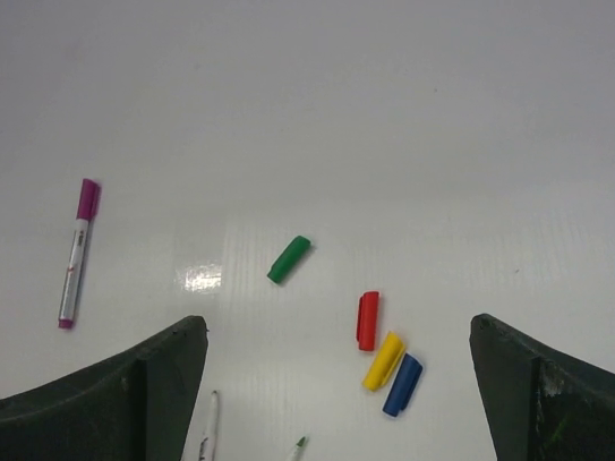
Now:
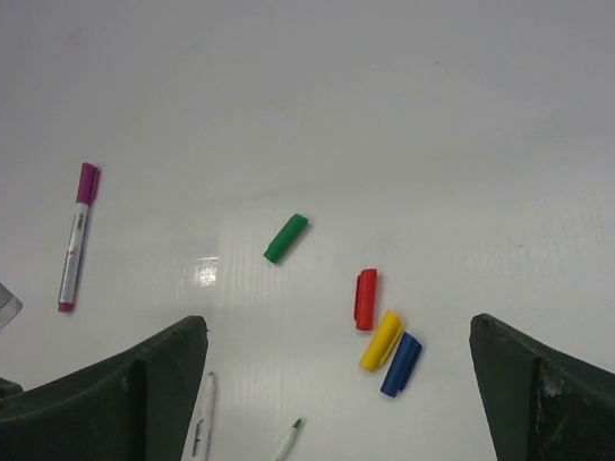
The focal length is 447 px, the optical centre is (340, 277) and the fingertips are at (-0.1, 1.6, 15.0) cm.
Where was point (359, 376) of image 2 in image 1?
[361, 395]
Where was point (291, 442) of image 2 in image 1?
[295, 460]
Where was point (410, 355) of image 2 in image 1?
[411, 376]
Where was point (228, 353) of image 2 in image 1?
[231, 372]
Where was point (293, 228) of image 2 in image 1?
[296, 249]
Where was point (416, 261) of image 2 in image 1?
[416, 283]
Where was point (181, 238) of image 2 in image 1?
[183, 256]
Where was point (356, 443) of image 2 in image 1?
out of view
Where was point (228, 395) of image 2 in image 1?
[232, 413]
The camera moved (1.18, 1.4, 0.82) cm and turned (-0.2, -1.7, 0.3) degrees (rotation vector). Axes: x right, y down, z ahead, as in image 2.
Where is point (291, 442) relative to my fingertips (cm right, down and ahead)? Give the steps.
Match in image 1: (295, 460)
Lens distortion: small
Without the rotation = (295, 460) rotated by (0.2, 1.7, -0.3) degrees = (309, 458)
Shift in x = 309 - 291 = 18 px
Pixels from centre = 309 - 340 = -31 px
Depth = (focal length * move right - pixels from centre * move ahead) / shift = (447 * 1.18 - (-31) * 0.82) / 18 = (527.46 - (-25.42)) / 18 = 552.88 / 18 = 30.7 cm
Right of the camera = (x - centre x) * depth / focal length = (291 - 340) * 30.7 / 447 = -3.4 cm
Down from the camera = (y - centre y) * depth / focal length = (442 - 277) * 30.7 / 447 = 11.3 cm
Offset = (right, down, depth) - fingertips = (-3.4, 11.3, 30.7) - (-0.1, 1.6, 15.0) = (-3.3, 9.7, 15.7) cm
Is that point where the fingertips would close? no
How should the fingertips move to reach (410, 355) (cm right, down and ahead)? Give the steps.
Match in image 1: (411, 376)
Lens distortion: small
Without the rotation = (411, 376) rotated by (0.2, 1.7, -0.3) degrees = (425, 374)
Shift in y = 374 - 355 = 19 px
Pixels from centre = 374 - 277 = 97 px
Depth = (focal length * move down - pixels from centre * move ahead) / shift = (447 * 1.4 - 97 * 0.82) / 19 = (625.8 - 79.54) / 19 = 546.26 / 19 = 28.8 cm
Right of the camera = (x - centre x) * depth / focal length = (410 - 340) * 28.8 / 447 = 4.5 cm
Down from the camera = (y - centre y) * depth / focal length = (355 - 277) * 28.8 / 447 = 5.0 cm
Offset = (right, down, depth) - fingertips = (4.5, 5.0, 28.8) - (-0.1, 1.6, 15.0) = (4.6, 3.4, 13.8) cm
Is that point where the fingertips would close? no
